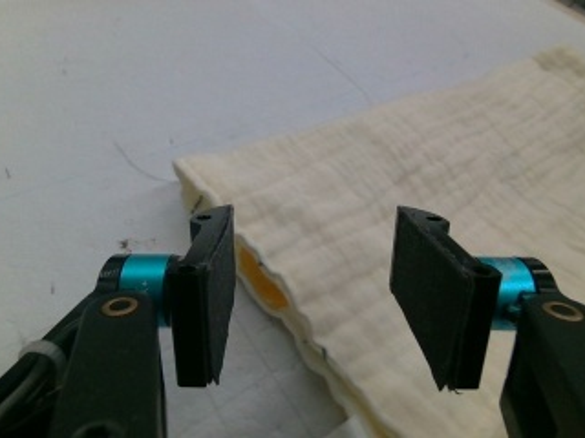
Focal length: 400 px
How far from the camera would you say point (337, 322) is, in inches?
5 inches

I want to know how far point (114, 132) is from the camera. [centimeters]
17 centimeters

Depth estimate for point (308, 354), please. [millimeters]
130 millimeters

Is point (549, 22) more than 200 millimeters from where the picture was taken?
yep

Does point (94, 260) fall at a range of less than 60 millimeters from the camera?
nope

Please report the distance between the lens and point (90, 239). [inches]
5 inches

